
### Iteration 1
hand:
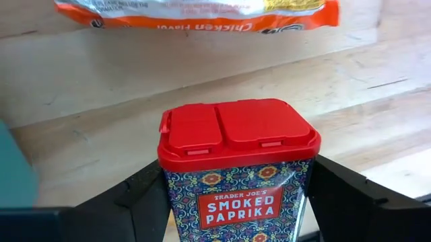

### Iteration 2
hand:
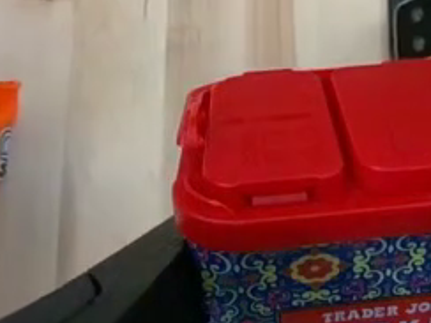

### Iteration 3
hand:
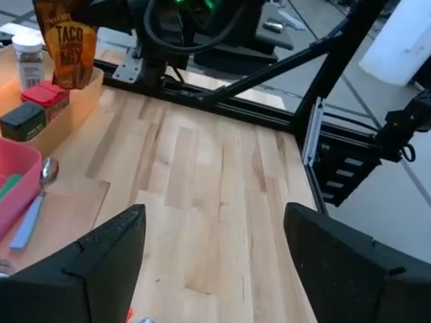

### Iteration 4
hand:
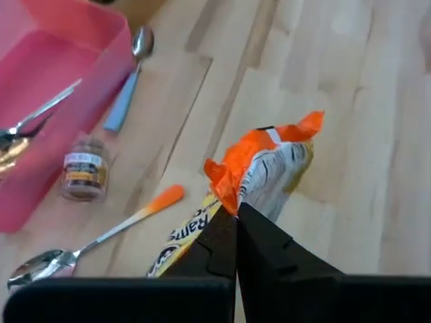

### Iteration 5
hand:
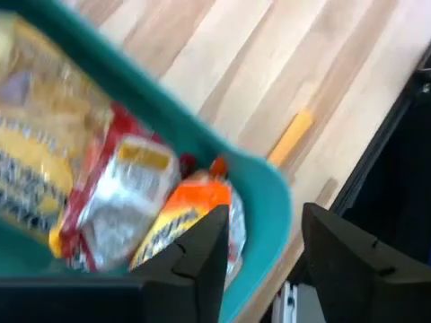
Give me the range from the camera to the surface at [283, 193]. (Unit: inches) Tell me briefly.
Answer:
Maybe 7.3 inches.
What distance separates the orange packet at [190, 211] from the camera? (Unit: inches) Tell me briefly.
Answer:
8.2 inches or so.
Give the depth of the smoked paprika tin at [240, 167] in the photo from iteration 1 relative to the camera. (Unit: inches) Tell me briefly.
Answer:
Approximately 3.2 inches.
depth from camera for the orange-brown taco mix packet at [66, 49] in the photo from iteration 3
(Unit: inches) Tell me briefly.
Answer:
The depth is 14.5 inches.
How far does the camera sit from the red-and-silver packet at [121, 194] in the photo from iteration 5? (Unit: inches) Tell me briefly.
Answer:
It's roughly 7.4 inches from the lens.
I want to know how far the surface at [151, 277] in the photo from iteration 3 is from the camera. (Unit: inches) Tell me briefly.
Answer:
Around 13.8 inches.
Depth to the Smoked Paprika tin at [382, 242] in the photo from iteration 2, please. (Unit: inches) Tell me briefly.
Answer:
Roughly 3.1 inches.
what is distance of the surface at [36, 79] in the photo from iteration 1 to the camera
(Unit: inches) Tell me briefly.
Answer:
Roughly 4.7 inches from the viewpoint.
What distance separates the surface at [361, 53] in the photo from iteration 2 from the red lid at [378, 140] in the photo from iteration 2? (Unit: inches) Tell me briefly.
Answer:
Roughly 10.9 inches in a straight line.
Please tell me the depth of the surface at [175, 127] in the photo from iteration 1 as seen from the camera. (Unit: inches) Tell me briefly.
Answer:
It's 3.6 inches away.
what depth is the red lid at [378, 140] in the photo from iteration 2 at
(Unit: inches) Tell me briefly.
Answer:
Maybe 3.3 inches.
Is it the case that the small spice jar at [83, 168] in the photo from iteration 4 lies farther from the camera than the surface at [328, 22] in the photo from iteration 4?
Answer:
No.
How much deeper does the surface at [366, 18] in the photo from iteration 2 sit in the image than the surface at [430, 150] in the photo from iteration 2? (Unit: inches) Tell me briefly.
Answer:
It's 10.6 inches farther away.
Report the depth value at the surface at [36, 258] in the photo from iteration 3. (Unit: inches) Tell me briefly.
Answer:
Its depth is about 12.7 inches.
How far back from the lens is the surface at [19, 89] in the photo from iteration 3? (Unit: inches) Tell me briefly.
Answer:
The depth is 21.0 inches.
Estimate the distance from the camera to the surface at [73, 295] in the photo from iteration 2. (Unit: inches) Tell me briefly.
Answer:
About 2.9 inches from the camera.
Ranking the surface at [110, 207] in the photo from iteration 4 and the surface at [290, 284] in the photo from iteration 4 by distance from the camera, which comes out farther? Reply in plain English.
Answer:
The surface at [110, 207] in the photo from iteration 4, by depth.
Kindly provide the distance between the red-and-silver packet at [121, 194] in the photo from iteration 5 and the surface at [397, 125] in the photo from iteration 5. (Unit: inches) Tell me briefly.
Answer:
It comes to 12.7 inches.
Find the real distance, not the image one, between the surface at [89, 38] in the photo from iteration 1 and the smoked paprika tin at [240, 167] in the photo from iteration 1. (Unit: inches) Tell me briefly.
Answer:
Straight line: 4.2 inches.
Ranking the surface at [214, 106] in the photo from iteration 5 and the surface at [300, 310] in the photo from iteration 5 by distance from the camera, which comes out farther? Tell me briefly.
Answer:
Probably the surface at [300, 310] in the photo from iteration 5.
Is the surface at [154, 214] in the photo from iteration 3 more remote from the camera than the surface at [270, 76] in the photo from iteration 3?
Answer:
No.
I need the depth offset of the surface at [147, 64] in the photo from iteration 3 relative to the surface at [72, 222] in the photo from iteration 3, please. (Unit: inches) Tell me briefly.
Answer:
It's 10.1 inches deeper.
